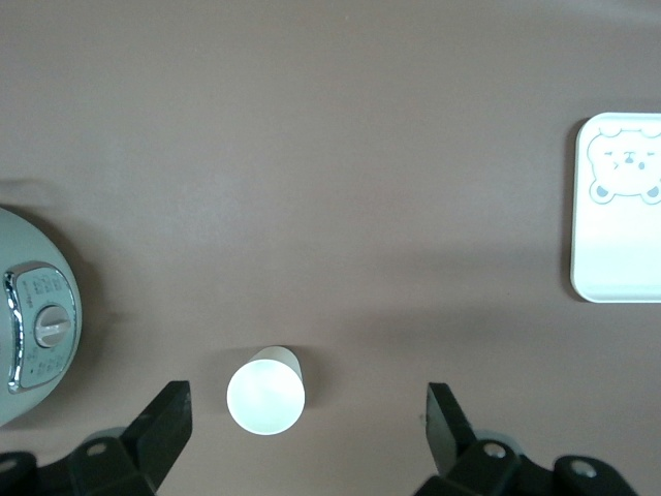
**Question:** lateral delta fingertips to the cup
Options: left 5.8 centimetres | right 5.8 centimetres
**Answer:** left 5.8 centimetres

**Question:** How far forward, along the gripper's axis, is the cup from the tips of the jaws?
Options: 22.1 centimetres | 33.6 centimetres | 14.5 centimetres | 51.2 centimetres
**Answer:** 22.1 centimetres

